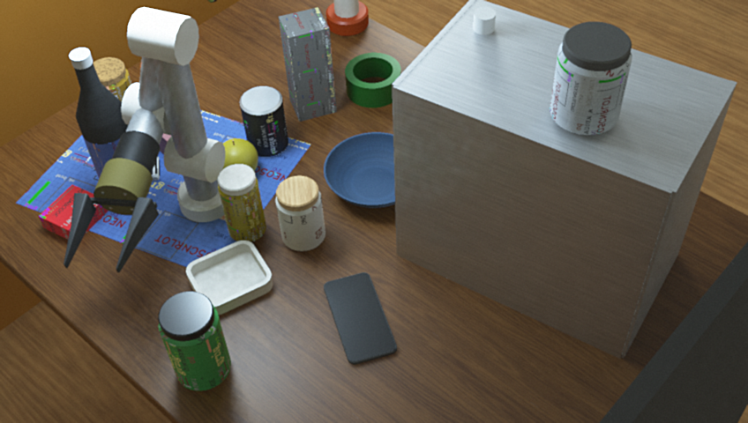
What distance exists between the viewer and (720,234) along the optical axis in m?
1.46

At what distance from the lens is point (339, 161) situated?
1.57 m

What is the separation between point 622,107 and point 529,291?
31.8cm

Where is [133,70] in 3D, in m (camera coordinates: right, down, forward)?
(-0.479, -0.282, 1.797)

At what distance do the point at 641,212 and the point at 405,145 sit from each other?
1.113ft

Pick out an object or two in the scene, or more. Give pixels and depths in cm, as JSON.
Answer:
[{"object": "jar", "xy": [591, 77], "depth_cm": 104.4}]

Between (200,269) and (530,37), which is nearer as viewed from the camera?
(530,37)

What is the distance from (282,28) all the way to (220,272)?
442 millimetres

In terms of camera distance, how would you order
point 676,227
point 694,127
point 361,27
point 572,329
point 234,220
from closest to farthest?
point 694,127
point 676,227
point 572,329
point 234,220
point 361,27

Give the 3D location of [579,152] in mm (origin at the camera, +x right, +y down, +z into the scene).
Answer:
(251, -73, 1099)

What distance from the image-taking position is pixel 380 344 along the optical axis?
4.380 feet

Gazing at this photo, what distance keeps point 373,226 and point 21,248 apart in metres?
0.58

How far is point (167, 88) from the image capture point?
4.332ft

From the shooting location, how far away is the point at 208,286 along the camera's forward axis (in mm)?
1423

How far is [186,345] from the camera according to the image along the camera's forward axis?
1.21m

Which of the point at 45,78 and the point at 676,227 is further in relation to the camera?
the point at 45,78

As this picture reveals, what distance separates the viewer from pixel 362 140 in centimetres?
159.1

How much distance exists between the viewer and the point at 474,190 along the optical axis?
1.24 m
